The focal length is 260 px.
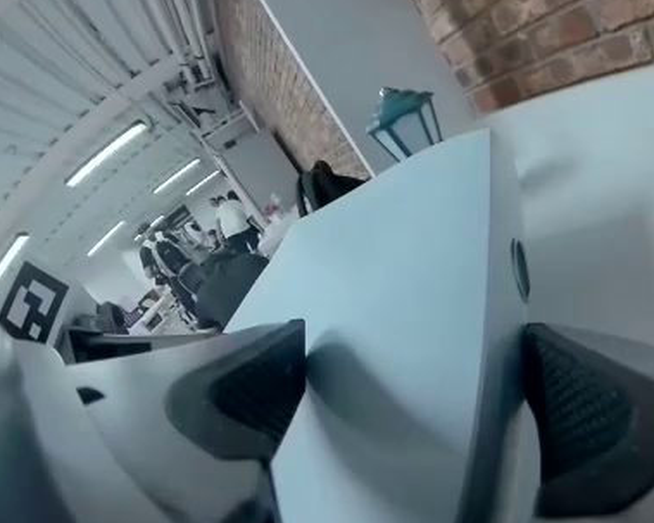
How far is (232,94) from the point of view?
3316 millimetres

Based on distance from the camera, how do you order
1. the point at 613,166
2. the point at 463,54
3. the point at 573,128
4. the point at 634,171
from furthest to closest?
the point at 463,54 > the point at 573,128 > the point at 613,166 > the point at 634,171

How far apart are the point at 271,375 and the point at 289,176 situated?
9.169ft

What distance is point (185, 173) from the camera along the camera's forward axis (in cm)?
539.2

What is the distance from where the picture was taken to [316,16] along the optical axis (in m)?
0.29

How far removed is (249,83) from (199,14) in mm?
771

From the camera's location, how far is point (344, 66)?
323 millimetres

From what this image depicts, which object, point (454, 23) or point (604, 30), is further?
point (454, 23)

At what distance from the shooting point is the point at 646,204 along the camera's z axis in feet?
0.36

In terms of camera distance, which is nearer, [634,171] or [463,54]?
[634,171]

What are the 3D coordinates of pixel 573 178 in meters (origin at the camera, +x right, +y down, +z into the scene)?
(0.258, -0.078, 0.187)

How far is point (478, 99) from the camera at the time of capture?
1.346ft

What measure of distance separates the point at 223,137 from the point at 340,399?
11.640 feet

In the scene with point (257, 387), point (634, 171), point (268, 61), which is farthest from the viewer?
point (268, 61)

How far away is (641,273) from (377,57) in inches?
17.27

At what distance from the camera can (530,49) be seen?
0.24 meters

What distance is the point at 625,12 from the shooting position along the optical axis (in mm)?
86

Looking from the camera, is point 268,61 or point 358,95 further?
point 268,61

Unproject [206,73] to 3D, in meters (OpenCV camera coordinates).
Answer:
(-1.638, -2.155, 2.739)

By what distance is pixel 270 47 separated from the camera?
1.20 meters

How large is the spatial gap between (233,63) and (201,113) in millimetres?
1409

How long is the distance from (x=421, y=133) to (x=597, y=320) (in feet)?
0.78

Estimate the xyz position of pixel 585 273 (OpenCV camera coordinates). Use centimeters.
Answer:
(21.6, 2.3, 15.8)
